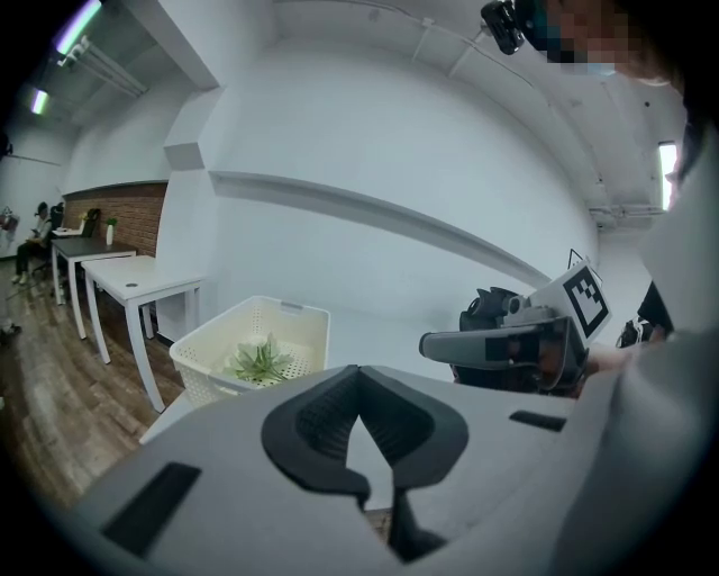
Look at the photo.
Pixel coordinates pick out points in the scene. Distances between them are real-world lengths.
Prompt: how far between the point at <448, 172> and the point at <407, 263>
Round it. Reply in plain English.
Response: Taking depth into account, the point at <448, 172> and the point at <407, 263> are 30 in apart.

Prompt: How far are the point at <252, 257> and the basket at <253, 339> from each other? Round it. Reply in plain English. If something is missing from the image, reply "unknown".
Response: Measured point to point, the point at <252, 257> and the basket at <253, 339> are 34 in apart.

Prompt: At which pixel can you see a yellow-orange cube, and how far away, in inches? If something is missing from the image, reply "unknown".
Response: unknown

